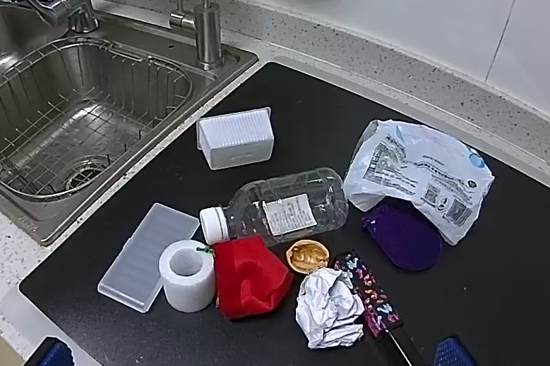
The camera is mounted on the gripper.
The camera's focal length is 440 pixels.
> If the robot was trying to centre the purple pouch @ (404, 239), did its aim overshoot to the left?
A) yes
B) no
A
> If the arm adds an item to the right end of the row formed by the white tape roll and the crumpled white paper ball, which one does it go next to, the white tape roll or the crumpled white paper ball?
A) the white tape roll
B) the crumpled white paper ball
B
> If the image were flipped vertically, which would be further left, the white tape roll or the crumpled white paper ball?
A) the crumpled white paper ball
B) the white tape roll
B
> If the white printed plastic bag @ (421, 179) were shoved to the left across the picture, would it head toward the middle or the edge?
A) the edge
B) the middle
B
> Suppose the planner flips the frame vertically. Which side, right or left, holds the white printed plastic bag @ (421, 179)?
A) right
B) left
A
